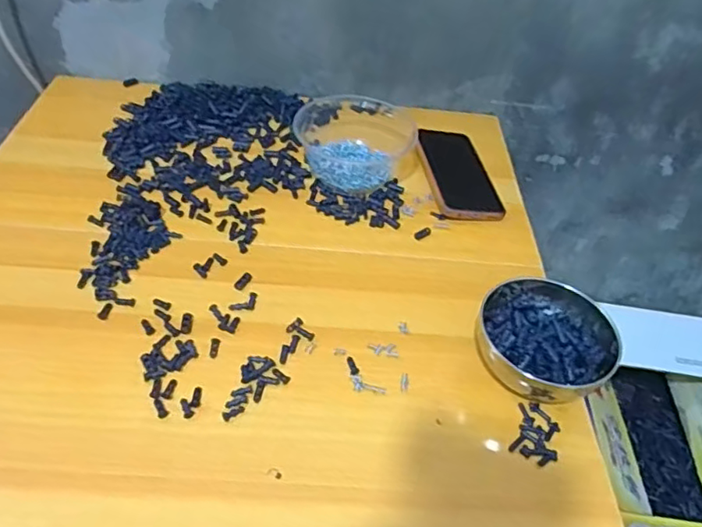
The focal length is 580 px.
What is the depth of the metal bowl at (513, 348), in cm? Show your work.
Edge pixels: (475, 340), (621, 341)
Physical size across the line of sight ≈ 12.3 cm
Apparent size = √((621 − 475)² + (341 − 340)²) = 146 px
Distance from the camera = focal length × physical size / apparent size = 580 × 12.3 / 146 = 48.9 cm
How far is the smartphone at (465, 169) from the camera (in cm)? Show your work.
Edge pixels: (432, 130), (478, 220)
Physical size across the line of sight ≈ 11.7 cm
Apparent size = √((478 − 432)² + (220 − 130)²) = 101 px
Distance from the camera = focal length × physical size / apparent size = 580 × 11.7 / 101 = 67.2 cm
